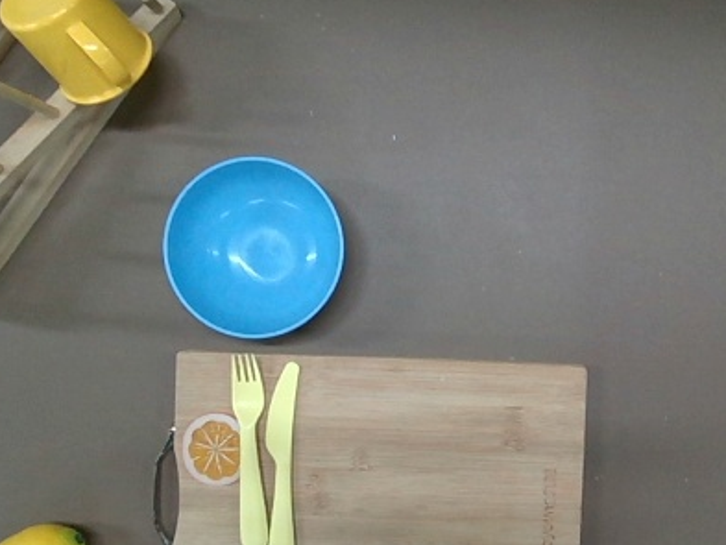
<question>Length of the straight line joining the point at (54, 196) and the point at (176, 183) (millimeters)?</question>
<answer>approx. 102 millimeters</answer>
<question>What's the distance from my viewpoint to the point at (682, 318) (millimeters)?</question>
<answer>approx. 556 millimeters</answer>
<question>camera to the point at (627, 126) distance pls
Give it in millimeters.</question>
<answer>approx. 570 millimeters</answer>
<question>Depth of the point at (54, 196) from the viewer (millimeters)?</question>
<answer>approx. 630 millimeters</answer>
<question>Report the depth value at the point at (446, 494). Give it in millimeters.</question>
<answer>approx. 564 millimeters</answer>
